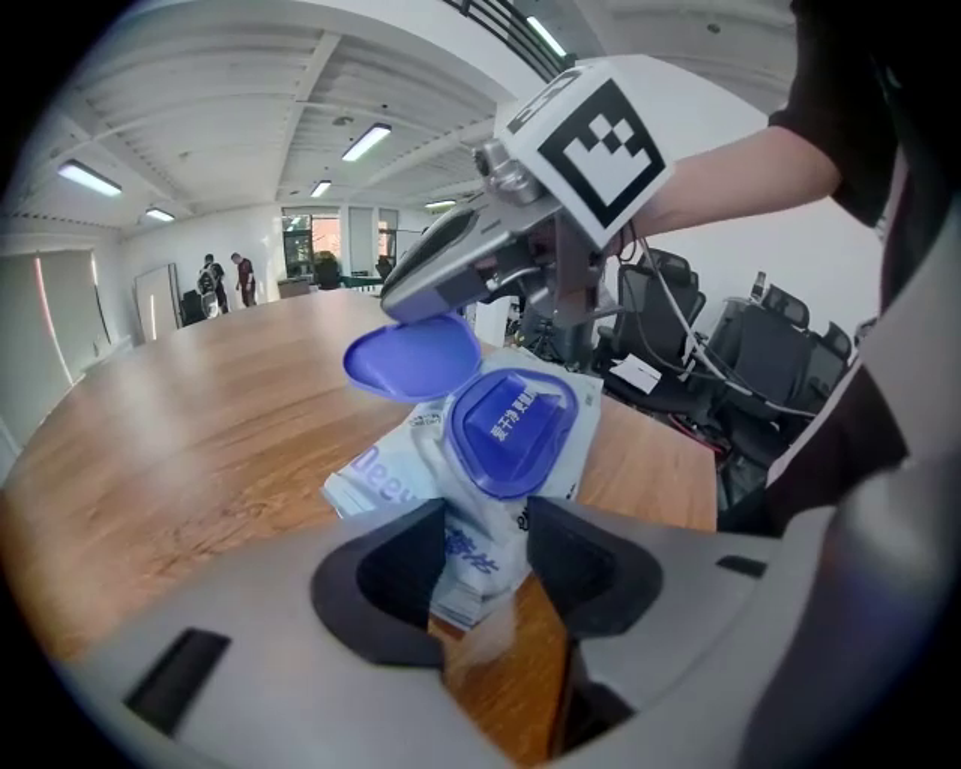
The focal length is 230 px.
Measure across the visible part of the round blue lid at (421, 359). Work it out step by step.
Physical size: about 10.2 cm
Edges: (347, 374), (479, 349)
Apparent size = sqrt((479 - 347)^2 + (374 - 349)^2) = 134 px
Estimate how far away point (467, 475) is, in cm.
10.6
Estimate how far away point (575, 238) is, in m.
0.099
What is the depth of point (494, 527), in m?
0.091
